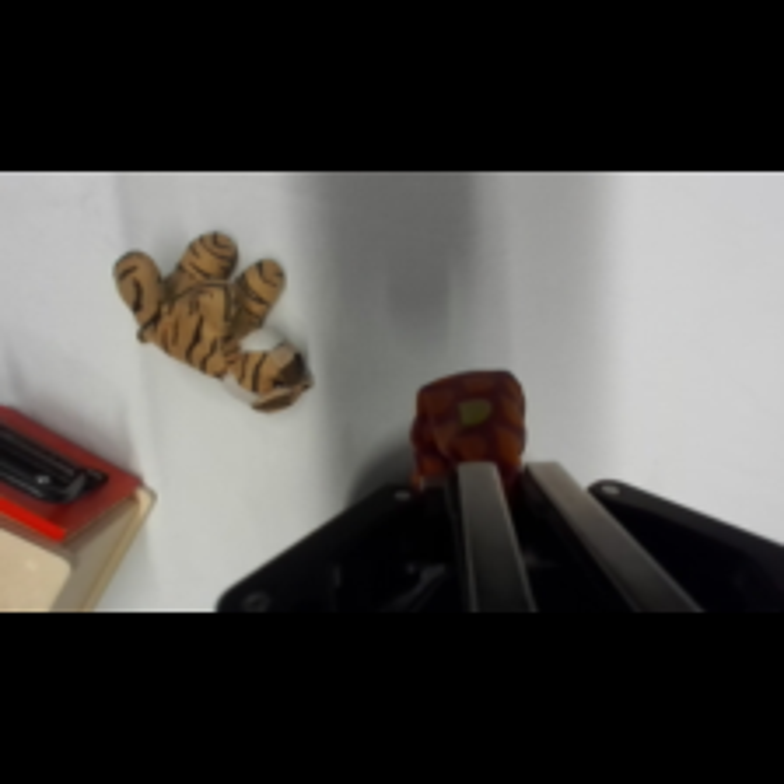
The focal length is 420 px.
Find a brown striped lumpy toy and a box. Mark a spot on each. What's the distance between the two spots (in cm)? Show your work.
Brown striped lumpy toy: pixel (211, 320), depth ≈ 27.0 cm
Box: pixel (54, 516), depth ≈ 25.9 cm
Gap in the image plane ≈ 15.3 cm
Depth gap = 27.0 - 25.9 = 1.1 cm
Straight-line distance = √(gap in the image plane² + depth gap²) = √(15.3² + 1.1²) = 15.3 cm
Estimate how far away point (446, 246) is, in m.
0.331
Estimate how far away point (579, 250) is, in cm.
33.8
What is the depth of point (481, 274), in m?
0.336
